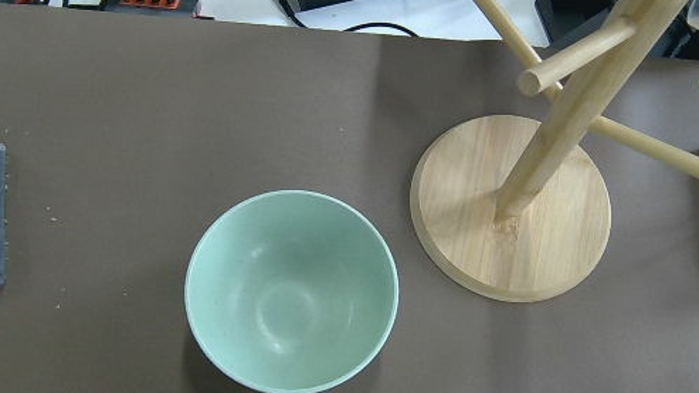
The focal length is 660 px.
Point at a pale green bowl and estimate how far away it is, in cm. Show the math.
Position in the image: (291, 292)
Edge pixels: (185, 292), (397, 292)
Apparent span = 397 - 185 = 212 px
Actual span: about 13.3 cm
Distance from the camera = focal length * actual span / apparent span = 660 * 13.3 / 212 = 41.4 cm
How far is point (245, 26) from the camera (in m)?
0.552
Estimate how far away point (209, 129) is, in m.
0.516
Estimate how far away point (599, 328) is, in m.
0.466
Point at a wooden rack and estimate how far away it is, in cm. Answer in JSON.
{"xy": [513, 203], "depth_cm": 46.4}
